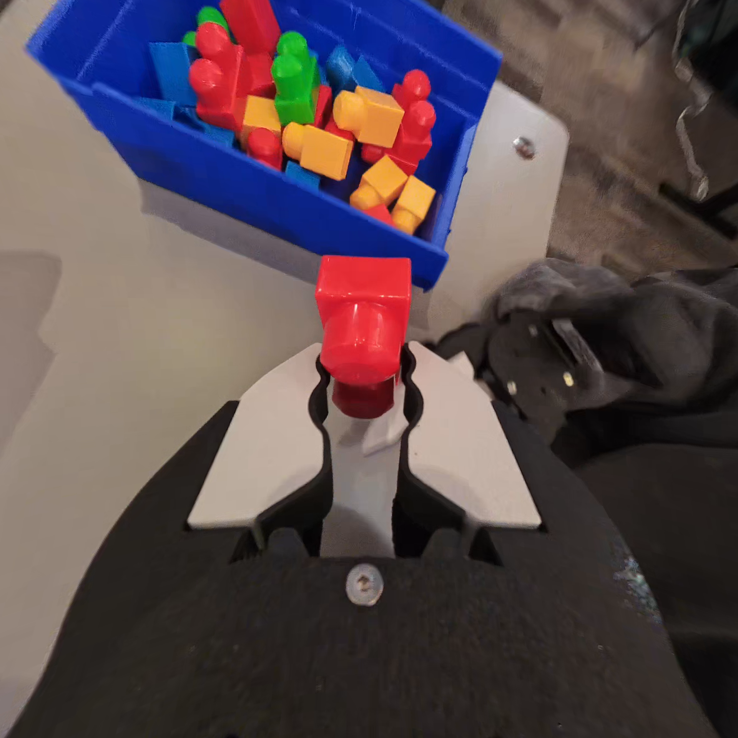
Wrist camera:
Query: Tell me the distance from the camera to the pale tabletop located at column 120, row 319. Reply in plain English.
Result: It's roughly 25.9 cm from the lens.
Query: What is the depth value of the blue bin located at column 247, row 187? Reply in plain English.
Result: Around 23.2 cm.
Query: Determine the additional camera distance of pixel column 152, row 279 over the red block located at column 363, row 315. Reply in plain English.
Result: That's about 17.1 cm.
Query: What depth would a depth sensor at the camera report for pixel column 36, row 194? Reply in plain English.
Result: Around 25.4 cm.
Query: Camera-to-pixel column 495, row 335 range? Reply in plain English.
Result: Looks like 20.8 cm.
